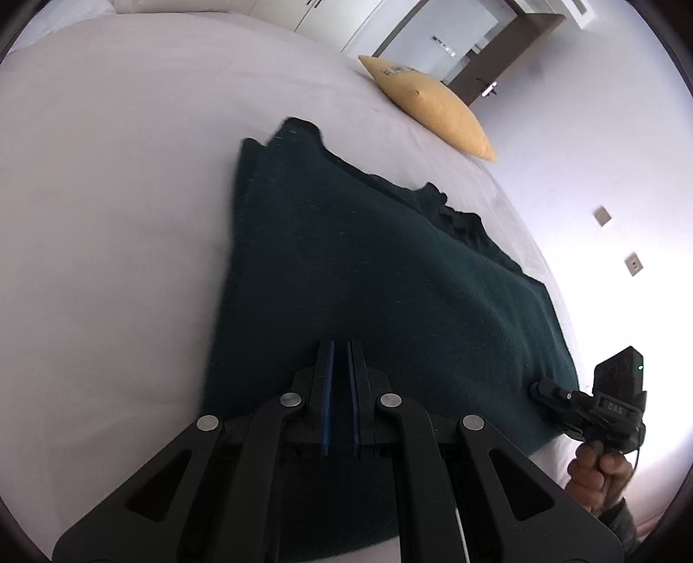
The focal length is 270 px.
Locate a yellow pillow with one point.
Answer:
(433, 108)

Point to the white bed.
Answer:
[108, 195]

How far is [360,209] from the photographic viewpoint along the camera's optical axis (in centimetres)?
18.1

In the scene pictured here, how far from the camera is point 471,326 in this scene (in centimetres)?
17.3

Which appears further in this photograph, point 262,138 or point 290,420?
point 262,138

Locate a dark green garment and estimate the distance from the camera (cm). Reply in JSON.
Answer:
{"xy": [368, 277], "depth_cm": 15.3}

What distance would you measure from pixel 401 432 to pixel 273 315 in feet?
0.249

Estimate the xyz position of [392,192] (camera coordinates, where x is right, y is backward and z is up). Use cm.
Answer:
(5.0, -23.1, 8.1)

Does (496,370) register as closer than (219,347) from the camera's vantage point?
No

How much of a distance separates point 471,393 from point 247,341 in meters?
0.143

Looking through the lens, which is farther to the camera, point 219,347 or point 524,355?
point 524,355

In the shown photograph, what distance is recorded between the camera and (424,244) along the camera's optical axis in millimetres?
191

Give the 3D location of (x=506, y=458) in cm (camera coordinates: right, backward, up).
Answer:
(4.5, -4.8, -4.7)

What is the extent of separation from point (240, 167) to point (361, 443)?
6.57 inches

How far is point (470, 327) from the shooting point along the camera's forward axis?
0.172 m

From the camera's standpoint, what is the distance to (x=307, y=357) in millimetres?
113

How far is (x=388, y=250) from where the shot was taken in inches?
6.72

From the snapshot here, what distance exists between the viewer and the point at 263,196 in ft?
0.485

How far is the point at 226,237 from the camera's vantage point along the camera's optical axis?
13.4 cm

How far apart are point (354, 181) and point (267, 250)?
109 millimetres
